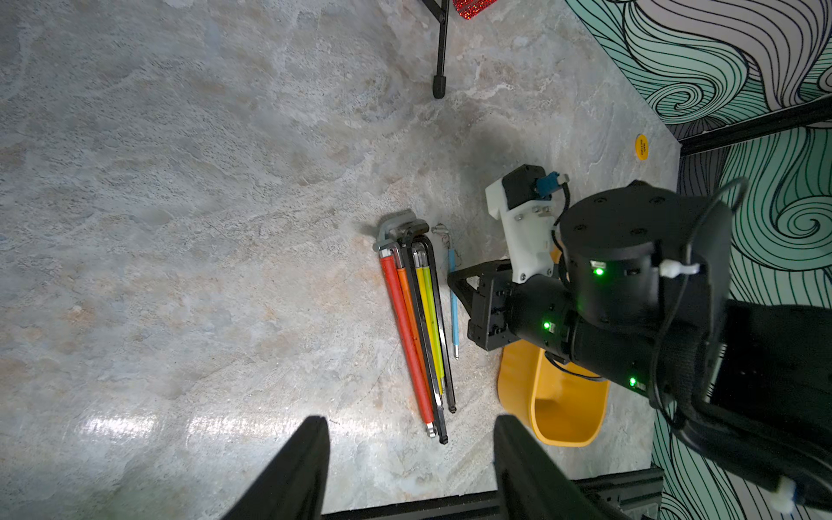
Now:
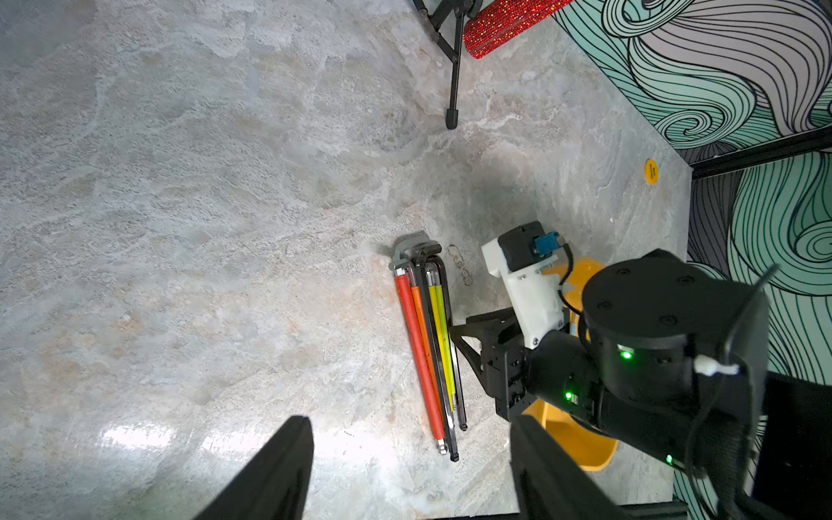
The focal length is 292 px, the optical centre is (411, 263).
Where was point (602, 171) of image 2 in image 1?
[594, 146]
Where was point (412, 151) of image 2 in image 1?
[396, 121]
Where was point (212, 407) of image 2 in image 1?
[183, 402]
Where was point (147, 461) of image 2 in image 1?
[113, 462]
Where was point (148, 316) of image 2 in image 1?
[103, 307]
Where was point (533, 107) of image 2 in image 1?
[524, 76]
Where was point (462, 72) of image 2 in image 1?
[450, 35]
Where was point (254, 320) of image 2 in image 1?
[227, 307]
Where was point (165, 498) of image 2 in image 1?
[136, 498]
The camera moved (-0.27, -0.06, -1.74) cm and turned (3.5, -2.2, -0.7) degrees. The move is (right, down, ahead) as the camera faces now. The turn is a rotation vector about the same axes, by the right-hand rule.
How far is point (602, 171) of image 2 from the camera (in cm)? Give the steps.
In image 1: (594, 146)
Lens distortion: small
Without the rotation = (594, 146) rotated by (-3.5, 2.2, 0.7) degrees = (607, 166)
Disparity in x = 607 - 602 = 5 px, too small to triangulate
Depth by eye ~ 53.7 cm
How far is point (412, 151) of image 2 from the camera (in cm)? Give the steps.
In image 1: (396, 121)
Lens distortion: small
Without the rotation = (396, 121) rotated by (-3.5, 2.2, 0.7) degrees = (409, 142)
Disparity in y = 142 - 151 = -9 px, too small to triangulate
Depth by eye ~ 34.6 cm
